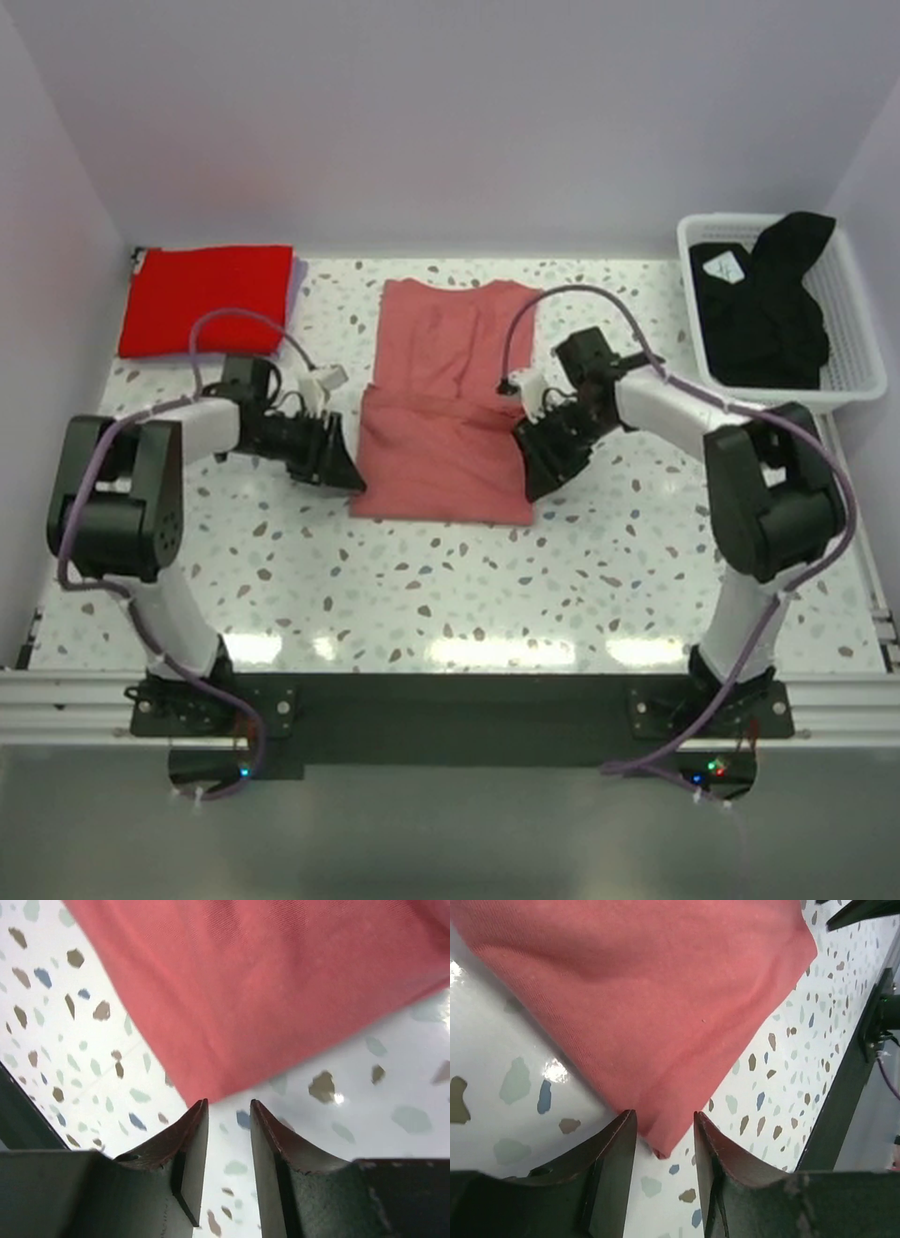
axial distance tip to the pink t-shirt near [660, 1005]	59 mm
